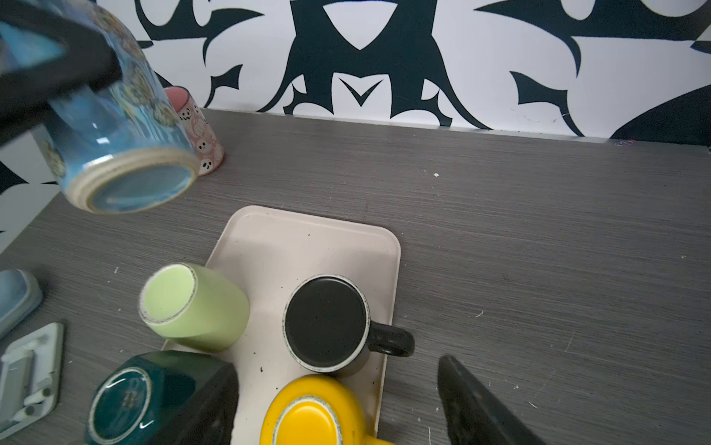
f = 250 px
Question: Which of these two is farther away from the gripper's fingertips: the blue mug at x=112, y=141 or the pink mug at x=198, y=132?
[a] the pink mug
[b] the blue mug
Answer: [a]

Question: gripper close to the pale green mug at x=193, y=306: should it move right or left to back off?
[a] left
[b] right
Answer: [b]

Question: With the camera as the reference point, is the pink mug at x=198, y=132 farther or closer than the pale green mug at x=193, y=306?
[a] farther
[b] closer
Answer: [a]

Question: On screen, relative to the blue mug at x=112, y=141, is the pale green mug at x=193, y=306 up or down?
[a] down
[b] up
Answer: [a]

